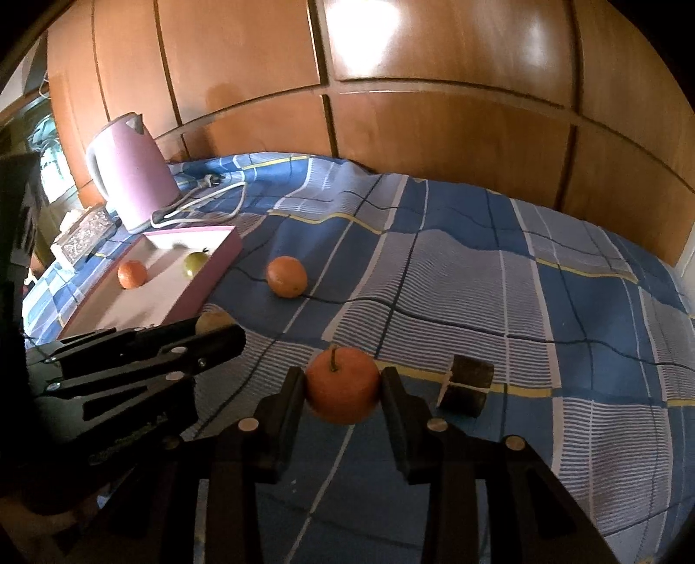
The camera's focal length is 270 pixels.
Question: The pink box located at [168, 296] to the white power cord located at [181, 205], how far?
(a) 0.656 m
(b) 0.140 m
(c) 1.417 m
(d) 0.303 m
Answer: d

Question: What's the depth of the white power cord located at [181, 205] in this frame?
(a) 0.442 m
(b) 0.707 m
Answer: a

